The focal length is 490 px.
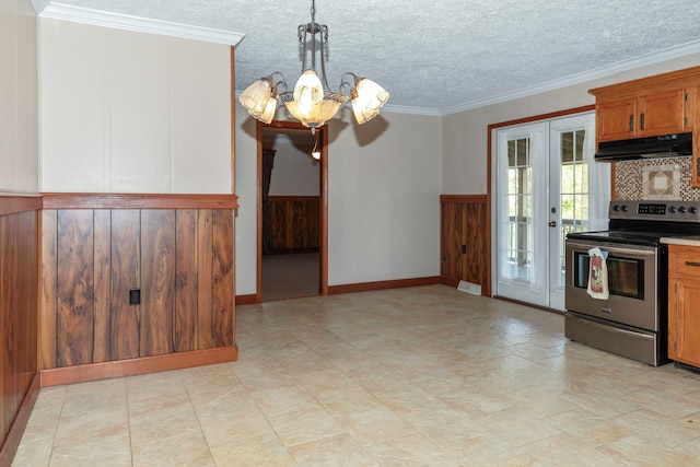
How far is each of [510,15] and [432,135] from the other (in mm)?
3504

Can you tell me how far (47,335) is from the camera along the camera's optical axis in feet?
10.4

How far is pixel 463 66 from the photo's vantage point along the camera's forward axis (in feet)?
14.9

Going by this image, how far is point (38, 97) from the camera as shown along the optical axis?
10.2ft

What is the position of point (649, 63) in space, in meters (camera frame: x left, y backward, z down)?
(-2.59, -4.23, -1.47)

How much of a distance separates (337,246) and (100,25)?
3.65 m

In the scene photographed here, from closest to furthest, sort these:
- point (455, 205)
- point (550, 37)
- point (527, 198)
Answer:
point (550, 37)
point (527, 198)
point (455, 205)

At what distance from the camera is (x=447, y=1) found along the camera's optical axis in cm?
306

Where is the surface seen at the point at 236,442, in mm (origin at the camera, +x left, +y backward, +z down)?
(562, -2428, 1036)

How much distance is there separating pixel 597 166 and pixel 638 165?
1.37ft

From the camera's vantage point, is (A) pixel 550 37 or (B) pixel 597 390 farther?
(A) pixel 550 37

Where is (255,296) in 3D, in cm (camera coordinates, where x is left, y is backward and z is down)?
(110, -569, 74)

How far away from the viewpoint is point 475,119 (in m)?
6.25

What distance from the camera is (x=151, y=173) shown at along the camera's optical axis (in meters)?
3.43

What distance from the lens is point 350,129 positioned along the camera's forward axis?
20.5 feet

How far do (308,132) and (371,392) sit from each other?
5.52 metres

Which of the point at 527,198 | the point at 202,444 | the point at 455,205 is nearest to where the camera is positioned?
the point at 202,444

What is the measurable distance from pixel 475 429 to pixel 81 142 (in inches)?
118

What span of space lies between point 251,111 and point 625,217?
3.50 m

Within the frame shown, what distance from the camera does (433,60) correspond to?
4.35 m

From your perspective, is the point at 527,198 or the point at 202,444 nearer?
the point at 202,444

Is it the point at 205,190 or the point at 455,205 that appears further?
the point at 455,205

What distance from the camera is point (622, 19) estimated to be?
3.35m
